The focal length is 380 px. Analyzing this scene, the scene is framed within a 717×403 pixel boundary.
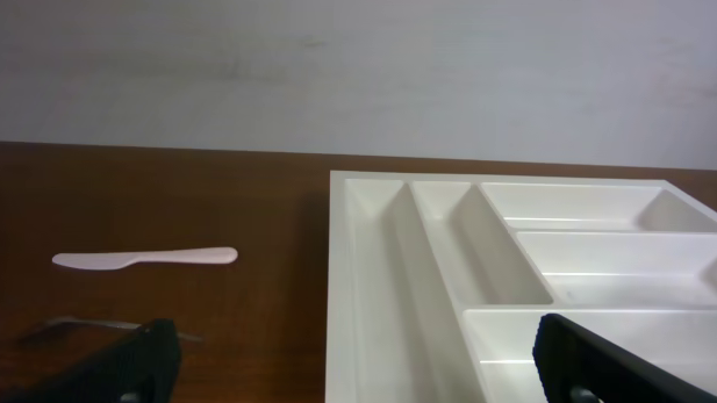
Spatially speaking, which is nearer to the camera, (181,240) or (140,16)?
(181,240)

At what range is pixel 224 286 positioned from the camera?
13.55 inches

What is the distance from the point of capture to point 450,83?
1.898ft

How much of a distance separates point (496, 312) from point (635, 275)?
0.226 metres

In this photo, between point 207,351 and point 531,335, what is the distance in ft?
0.808

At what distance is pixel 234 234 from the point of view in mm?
414

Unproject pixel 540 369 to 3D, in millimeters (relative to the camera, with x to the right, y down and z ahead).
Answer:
(46, 42, 93)

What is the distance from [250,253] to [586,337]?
0.348 metres

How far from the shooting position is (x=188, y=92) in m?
0.568

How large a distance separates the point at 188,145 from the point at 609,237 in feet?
1.928

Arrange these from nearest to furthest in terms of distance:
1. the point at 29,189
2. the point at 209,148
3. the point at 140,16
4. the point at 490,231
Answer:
the point at 490,231 → the point at 29,189 → the point at 140,16 → the point at 209,148

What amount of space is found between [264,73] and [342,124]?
139 millimetres

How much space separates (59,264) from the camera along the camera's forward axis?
35.6 centimetres

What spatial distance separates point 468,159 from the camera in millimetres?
639

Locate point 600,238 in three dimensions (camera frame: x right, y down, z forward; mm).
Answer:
(244, 38, 376)

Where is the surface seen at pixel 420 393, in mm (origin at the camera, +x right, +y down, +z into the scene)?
(45, 141, 275)

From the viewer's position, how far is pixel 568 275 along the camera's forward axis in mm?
387

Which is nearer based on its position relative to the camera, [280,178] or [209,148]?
[280,178]

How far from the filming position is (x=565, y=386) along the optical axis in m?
0.083

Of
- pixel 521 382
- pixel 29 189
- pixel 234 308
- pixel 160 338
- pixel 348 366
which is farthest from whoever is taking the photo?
pixel 29 189

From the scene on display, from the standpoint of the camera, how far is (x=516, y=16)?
21.18 inches

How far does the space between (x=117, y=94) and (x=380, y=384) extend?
1.829 ft
